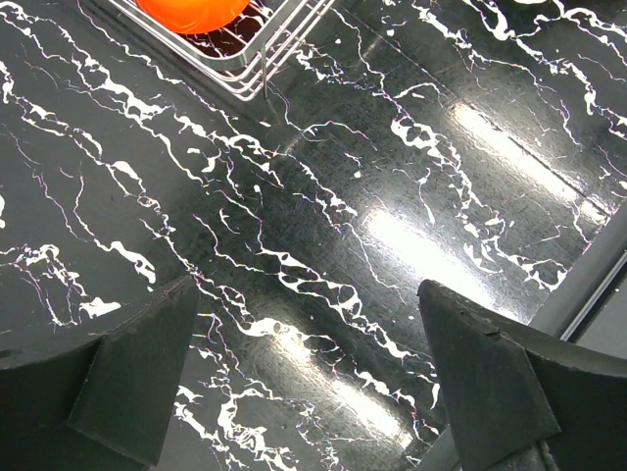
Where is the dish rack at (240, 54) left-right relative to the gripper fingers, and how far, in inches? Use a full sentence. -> Laterally, the dish rack at (240, 54) lies away from the gripper tips by 1.8 inches left.
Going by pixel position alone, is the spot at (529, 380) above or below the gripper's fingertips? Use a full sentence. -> In the camera image, the spot at (529, 380) is below the gripper's fingertips.
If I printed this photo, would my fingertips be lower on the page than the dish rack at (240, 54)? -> Yes.
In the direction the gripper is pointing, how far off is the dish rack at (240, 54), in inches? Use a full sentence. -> The forward offset of the dish rack at (240, 54) from the gripper's fingertips along the approach axis is 6.1 inches.
